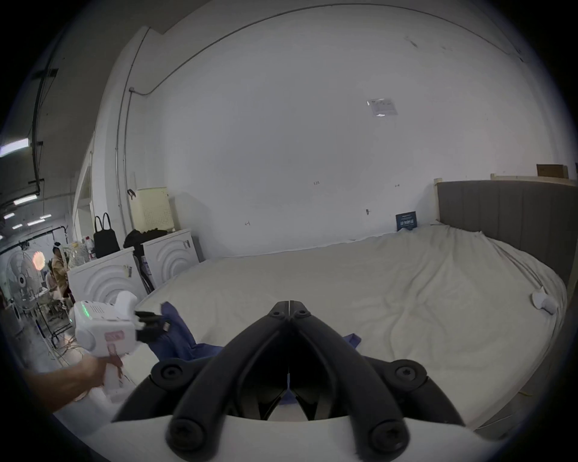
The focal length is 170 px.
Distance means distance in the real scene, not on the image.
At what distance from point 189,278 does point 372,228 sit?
4.580 feet

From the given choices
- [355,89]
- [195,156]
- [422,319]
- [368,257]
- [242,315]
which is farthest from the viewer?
[195,156]

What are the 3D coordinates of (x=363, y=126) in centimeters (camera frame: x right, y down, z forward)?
(57.0, -80.8, 108.0)

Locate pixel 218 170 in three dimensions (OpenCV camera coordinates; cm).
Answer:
(-65.8, -56.2, 144.7)

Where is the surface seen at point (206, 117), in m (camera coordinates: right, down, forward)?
(-0.848, -1.163, 1.367)

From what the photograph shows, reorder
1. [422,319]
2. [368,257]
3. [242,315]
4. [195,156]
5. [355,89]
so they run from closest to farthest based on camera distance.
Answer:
[422,319] < [242,315] < [368,257] < [355,89] < [195,156]

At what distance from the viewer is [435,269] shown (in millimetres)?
491

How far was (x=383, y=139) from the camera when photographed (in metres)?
1.062

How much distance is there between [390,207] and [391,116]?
2.451 ft

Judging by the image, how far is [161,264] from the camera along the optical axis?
1.116 m

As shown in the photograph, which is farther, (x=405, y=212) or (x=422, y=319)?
(x=405, y=212)

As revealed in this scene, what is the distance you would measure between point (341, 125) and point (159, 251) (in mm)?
1748

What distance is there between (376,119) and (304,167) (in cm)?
71.4

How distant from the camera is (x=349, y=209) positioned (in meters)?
1.242

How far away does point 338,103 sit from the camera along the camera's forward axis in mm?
1078

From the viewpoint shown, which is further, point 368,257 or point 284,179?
point 284,179

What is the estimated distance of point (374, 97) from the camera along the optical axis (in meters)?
0.989

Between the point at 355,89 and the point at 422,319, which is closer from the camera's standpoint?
the point at 422,319

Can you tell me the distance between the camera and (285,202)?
1354 millimetres

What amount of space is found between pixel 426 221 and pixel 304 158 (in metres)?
1.114

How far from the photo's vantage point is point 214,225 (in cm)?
157.8

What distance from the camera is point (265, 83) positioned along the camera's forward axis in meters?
1.160

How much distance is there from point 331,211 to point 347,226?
0.166 metres
